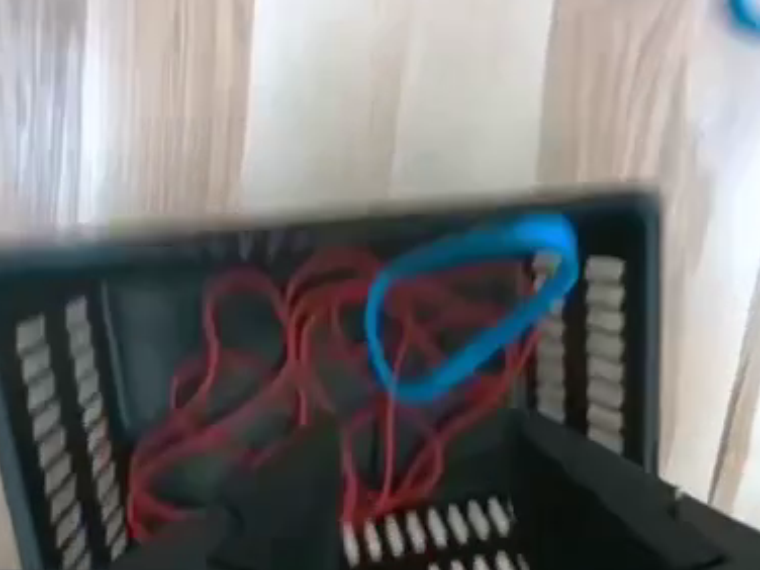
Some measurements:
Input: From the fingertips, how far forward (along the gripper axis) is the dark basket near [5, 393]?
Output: 2.8 centimetres from the fingertips.
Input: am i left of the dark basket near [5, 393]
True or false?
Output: False.
